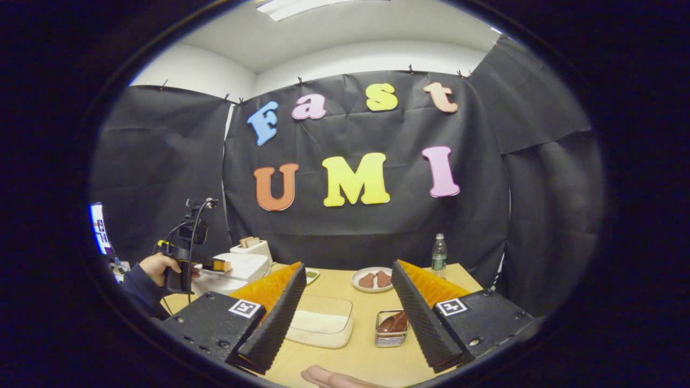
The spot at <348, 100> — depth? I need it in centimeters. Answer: Its depth is about 97.9 cm.
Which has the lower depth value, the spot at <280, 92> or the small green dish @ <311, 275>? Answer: Closer: the small green dish @ <311, 275>
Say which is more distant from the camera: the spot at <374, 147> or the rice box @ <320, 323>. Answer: The spot at <374, 147> lies farther out.
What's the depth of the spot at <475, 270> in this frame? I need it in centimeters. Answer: It's 74.4 cm away.
